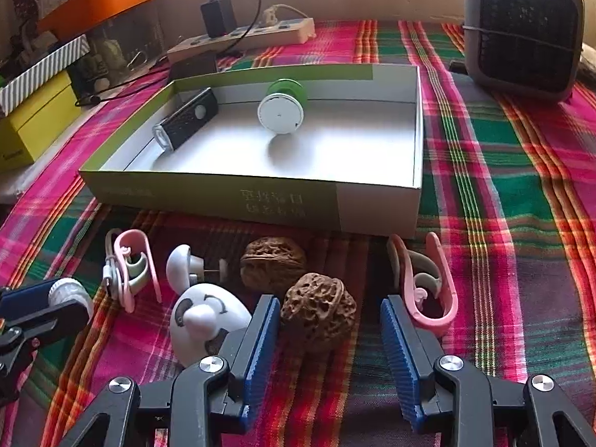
If I poke the grey portable speaker on its left side, will it slide toward the centre of the photo?
Options: no | yes
=> no
Seen from the camera, does reaching the rough brown walnut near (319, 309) from its left put the hand between the grey portable speaker and the rough brown walnut?
Options: yes | no
=> no
If rows were numbered upward starting from the bottom edge, which of the green-and-white spool or the rough brown walnut would be in a higher-numbered row?
Options: the rough brown walnut | the green-and-white spool
=> the green-and-white spool
If an editor dragged the two together until they overlapped, respecting occlusion by depth, which of the grey portable speaker or the rough brown walnut would stay fully visible?
Options: the grey portable speaker | the rough brown walnut
=> the rough brown walnut
If the gripper traveled in a straight line from the camera to each object, which trip would be longer, the rough brown walnut or the green-and-white spool?
Options: the green-and-white spool | the rough brown walnut
=> the green-and-white spool
In standard image coordinates, where y grows downward, which of the green-and-white spool or the grey portable speaker has the larger y value?
Options: the grey portable speaker | the green-and-white spool
=> the green-and-white spool
